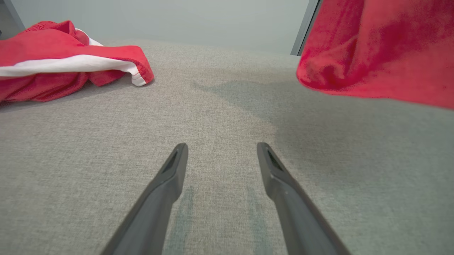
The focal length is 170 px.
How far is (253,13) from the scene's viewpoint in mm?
567

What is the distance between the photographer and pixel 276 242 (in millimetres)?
115

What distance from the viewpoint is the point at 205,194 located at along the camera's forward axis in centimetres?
13.0

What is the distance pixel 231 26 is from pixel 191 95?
51.2cm

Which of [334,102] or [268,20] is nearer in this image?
[334,102]

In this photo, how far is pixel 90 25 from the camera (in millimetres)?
574

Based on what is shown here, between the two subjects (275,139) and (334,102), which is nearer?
(275,139)

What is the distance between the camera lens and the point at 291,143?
17.0cm

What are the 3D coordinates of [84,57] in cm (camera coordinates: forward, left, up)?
(17.0, 14.5, 8.1)

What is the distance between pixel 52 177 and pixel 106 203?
0.05 metres

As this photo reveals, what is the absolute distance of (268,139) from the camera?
171mm

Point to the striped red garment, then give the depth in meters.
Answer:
(54, 67), 0.159 meters

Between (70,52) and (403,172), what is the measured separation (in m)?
0.36

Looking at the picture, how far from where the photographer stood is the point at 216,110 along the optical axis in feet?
0.63

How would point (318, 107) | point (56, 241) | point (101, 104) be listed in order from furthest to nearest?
point (318, 107), point (101, 104), point (56, 241)

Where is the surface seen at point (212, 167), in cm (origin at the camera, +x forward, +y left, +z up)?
(14.5, 1.2, -2.7)

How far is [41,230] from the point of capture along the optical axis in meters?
0.10

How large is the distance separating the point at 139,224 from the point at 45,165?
0.444 ft
